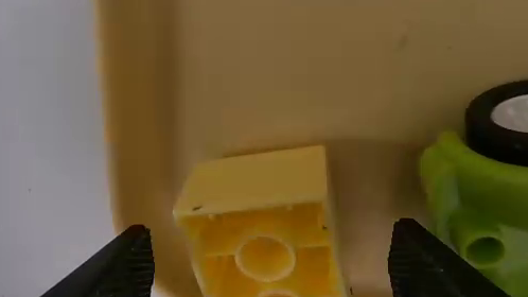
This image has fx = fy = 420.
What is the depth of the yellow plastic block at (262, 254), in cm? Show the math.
Real size ~ 3.3 cm
Edge pixels: (193, 266), (335, 243)
Size in pixels = sqrt((335 - 193)**2 + (266 - 243)**2) = 144 px
Distance from the camera = focal length * real size / size in pixels = 420 * 3.3 / 144 = 9.6 cm
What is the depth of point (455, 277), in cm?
6.8
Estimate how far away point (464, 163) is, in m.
0.083
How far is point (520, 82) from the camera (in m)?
0.091
